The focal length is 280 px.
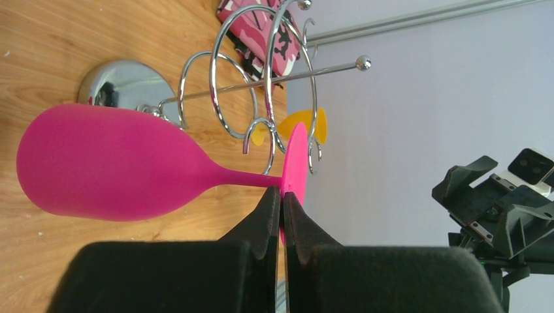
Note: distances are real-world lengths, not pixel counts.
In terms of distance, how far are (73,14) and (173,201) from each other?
290 millimetres

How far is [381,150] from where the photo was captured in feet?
2.718

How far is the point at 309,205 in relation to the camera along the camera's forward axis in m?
0.909

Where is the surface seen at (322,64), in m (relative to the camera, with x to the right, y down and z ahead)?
(0.131, -0.306, 0.911)

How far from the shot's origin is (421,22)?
78.3cm

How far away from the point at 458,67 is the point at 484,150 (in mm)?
232

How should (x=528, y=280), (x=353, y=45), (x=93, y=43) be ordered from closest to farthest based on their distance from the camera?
(x=93, y=43), (x=528, y=280), (x=353, y=45)

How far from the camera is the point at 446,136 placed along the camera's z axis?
76.1cm

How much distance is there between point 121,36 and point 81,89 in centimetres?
9.9

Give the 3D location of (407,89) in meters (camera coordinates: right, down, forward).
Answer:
(0.361, -0.202, 0.804)

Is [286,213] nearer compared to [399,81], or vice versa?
[286,213]

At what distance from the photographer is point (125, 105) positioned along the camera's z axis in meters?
0.345

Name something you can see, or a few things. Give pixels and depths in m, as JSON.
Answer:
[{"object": "bowl", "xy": [111, 163], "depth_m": 0.162}]

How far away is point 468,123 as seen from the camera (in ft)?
2.428

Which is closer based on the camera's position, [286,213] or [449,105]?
[286,213]

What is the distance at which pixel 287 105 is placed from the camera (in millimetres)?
955

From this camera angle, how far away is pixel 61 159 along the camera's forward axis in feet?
0.536

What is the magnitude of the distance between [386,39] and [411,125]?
10.61 inches
